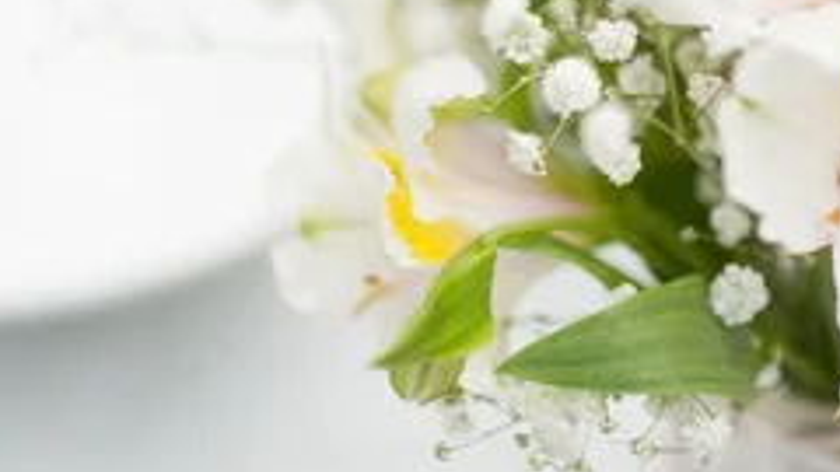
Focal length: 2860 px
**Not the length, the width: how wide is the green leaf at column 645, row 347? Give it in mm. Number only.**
13

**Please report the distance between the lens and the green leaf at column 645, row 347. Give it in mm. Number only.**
391

